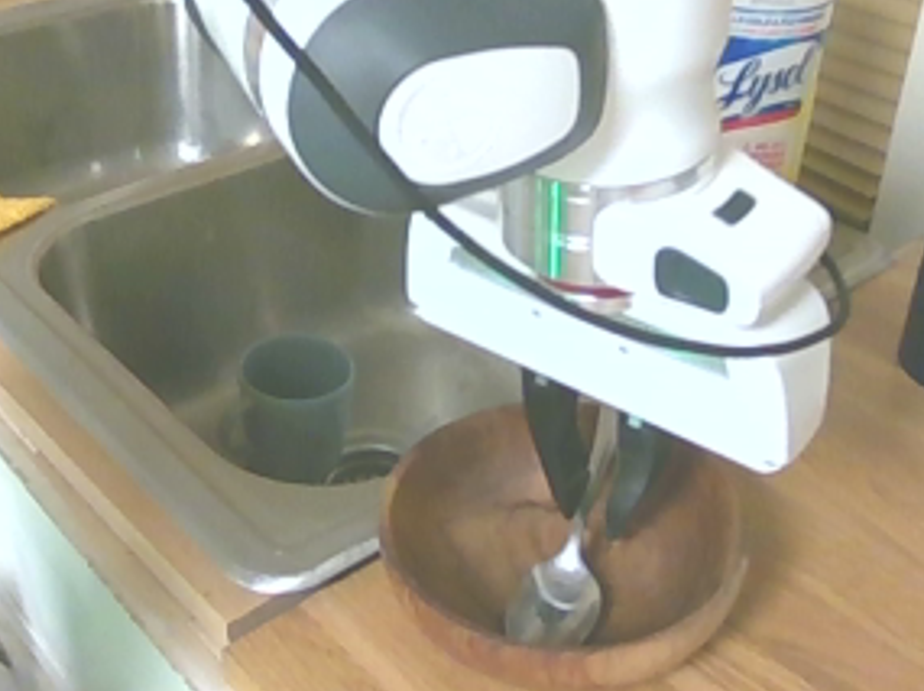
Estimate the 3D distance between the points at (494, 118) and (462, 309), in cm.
18.6
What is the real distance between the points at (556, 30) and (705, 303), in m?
0.123
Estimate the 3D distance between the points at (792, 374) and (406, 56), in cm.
19.8
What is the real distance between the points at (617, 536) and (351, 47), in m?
0.307
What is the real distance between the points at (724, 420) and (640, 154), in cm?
11.9
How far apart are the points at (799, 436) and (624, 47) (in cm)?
17.2
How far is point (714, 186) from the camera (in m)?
0.485
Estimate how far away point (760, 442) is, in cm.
50.3
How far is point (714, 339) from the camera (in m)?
0.481
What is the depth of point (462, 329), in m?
0.597
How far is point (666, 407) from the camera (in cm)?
53.0
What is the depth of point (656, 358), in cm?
52.0
